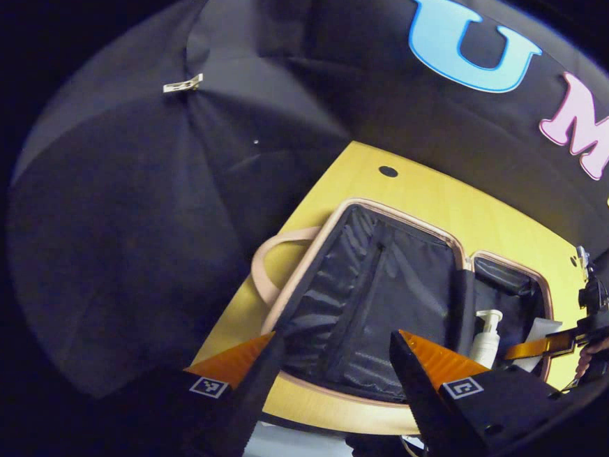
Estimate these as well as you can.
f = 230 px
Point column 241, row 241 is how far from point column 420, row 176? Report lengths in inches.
23 inches or so.

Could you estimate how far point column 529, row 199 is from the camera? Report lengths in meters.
I'd say 0.45 meters.

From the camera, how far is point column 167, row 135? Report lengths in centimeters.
Roughly 39 centimeters.

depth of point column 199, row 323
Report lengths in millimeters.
I'd estimate 665 millimeters.

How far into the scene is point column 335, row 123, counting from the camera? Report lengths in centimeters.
Maybe 61 centimeters.

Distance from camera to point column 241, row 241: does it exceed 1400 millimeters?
no

